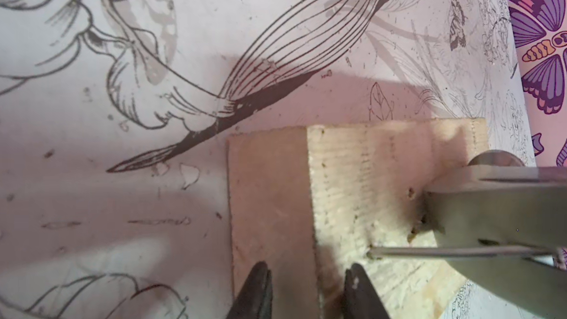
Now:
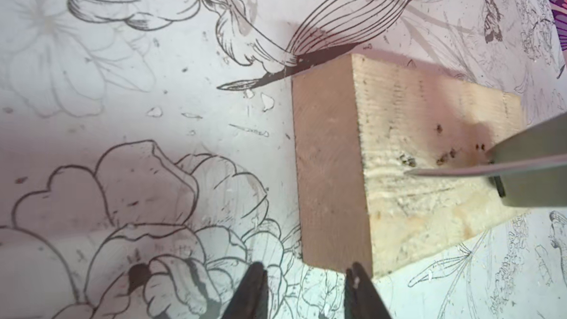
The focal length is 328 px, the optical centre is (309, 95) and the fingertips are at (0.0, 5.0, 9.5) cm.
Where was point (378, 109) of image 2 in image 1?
[340, 198]
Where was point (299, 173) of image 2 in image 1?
[234, 266]
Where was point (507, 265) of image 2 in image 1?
[463, 290]
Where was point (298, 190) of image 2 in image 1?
[232, 287]
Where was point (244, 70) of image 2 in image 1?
[154, 135]
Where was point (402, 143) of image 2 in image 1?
[369, 233]
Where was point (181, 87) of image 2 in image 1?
[42, 183]
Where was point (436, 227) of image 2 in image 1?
out of view
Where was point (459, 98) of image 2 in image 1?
[431, 144]
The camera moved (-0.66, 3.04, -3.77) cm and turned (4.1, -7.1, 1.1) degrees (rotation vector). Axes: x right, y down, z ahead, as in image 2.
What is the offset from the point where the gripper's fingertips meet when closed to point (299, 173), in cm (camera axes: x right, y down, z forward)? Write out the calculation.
In image 1: (234, 266)
Lens distortion: small
Corrected for the turn = (234, 266) rotated by (-4.1, 7.1, -1.1) degrees = (277, 294)
Parallax in y = 294 - 173 = 121 px
Pixels from centre = 294 - 95 = 199 px
Depth = (focal length * move down - pixels from centre * move ahead) / parallax = (328 * 3.04 - 199 * (-3.77)) / 121 = (997.12 - (-750.23)) / 121 = 1747.35 / 121 = 14.4 cm
Right of the camera ~ -0.5 cm
Down from the camera ~ 3.2 cm
Offset = (right, down, depth) - fingertips = (-0.5, 3.2, 14.4) - (0.0, 5.0, 9.5) = (-0.5, -1.8, 4.9) cm
If I closed now, would that point be between the fingertips? no
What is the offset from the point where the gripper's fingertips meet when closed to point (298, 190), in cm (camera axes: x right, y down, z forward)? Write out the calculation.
In image 1: (232, 287)
Lens distortion: small
Corrected for the turn = (232, 287) rotated by (-4.1, 7.1, -1.1) degrees = (275, 317)
Parallax in y = 317 - 190 = 127 px
Pixels from centre = 317 - 95 = 222 px
Depth = (focal length * move down - pixels from centre * move ahead) / parallax = (328 * 3.04 - 222 * (-3.77)) / 127 = (997.12 - (-836.94)) / 127 = 1834.06 / 127 = 14.4 cm
Right of the camera ~ -0.5 cm
Down from the camera ~ 3.9 cm
Offset = (right, down, depth) - fingertips = (-0.5, 3.9, 14.4) - (0.0, 5.0, 9.5) = (-0.5, -1.1, 4.9) cm
If I closed now, would that point be between the fingertips? no
